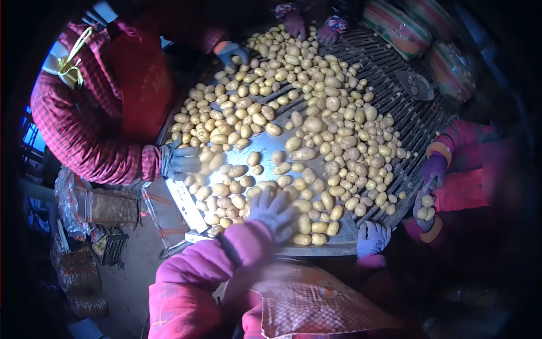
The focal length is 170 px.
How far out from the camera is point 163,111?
0.451 m

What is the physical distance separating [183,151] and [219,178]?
14.0 centimetres

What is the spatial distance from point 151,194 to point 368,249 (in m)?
0.865

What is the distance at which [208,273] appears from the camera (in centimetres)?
25.6

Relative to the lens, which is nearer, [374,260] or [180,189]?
[374,260]

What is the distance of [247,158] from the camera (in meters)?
0.516

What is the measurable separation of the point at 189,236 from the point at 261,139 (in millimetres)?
370

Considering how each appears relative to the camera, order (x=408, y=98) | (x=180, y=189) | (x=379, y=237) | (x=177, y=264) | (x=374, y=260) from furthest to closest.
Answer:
(x=408, y=98) → (x=180, y=189) → (x=379, y=237) → (x=374, y=260) → (x=177, y=264)

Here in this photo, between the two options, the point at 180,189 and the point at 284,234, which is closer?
the point at 284,234

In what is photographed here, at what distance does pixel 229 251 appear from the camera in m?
0.302

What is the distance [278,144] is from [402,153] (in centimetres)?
46.9

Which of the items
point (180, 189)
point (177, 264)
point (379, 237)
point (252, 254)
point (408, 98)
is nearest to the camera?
point (177, 264)

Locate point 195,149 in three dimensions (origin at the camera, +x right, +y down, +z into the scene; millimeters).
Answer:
(-257, -86, 461)

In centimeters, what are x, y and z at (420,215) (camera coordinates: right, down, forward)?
(44.1, 11.6, 41.5)

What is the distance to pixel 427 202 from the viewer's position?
0.417 m

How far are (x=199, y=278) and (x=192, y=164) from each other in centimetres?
34.8

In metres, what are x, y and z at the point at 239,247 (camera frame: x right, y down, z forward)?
(-0.083, 0.132, 0.310)

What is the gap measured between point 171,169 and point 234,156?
0.204 m

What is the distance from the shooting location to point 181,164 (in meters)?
0.460

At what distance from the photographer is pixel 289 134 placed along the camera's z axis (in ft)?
1.770

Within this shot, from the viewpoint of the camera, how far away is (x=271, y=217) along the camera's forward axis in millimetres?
402

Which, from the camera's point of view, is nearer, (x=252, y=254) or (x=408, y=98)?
(x=252, y=254)

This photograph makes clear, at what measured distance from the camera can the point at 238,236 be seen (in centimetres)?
31.9
